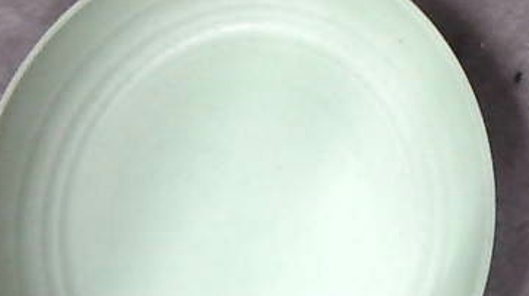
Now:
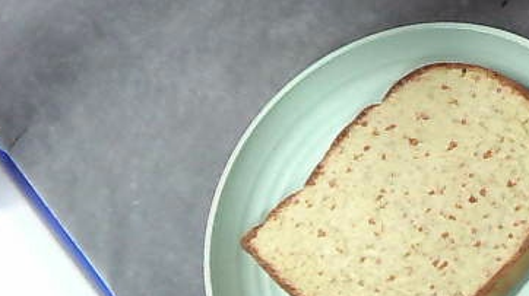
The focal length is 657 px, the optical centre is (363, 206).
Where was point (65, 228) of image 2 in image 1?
out of view
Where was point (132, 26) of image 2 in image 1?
out of view
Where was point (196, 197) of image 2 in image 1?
out of view
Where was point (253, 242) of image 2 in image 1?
out of view
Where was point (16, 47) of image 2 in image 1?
out of view
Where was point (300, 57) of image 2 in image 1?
out of view
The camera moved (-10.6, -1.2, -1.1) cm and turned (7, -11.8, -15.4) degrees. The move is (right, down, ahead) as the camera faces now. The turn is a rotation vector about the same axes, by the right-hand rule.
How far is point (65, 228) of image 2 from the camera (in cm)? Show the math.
Match in image 1: out of view, so can't triangulate
Depth ≈ 40.8 cm
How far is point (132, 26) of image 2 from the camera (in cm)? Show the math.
Match in image 1: out of view, so can't triangulate
Depth ≈ 44.7 cm
